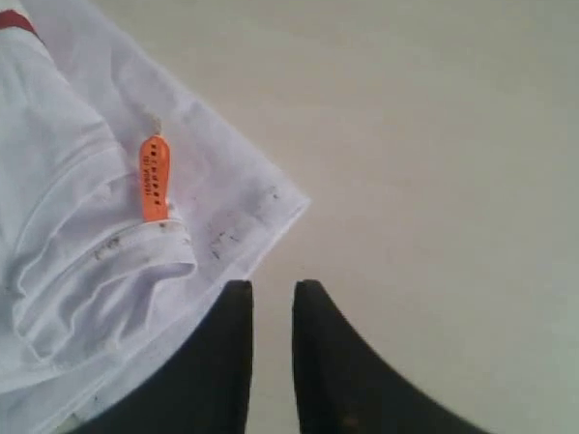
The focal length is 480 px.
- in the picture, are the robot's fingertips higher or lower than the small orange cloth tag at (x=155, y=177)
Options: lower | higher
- lower
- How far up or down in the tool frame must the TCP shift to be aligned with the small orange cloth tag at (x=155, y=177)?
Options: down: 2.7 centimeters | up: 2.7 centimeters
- down: 2.7 centimeters
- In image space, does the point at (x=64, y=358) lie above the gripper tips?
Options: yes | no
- no
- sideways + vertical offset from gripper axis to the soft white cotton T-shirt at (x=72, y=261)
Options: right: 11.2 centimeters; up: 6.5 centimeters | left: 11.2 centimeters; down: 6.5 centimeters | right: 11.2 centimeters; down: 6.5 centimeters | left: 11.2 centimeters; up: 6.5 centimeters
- left: 11.2 centimeters; down: 6.5 centimeters
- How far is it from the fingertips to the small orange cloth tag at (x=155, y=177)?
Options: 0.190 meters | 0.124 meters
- 0.190 meters
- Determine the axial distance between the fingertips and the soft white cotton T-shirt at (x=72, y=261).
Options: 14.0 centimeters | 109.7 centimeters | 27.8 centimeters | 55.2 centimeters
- 14.0 centimeters
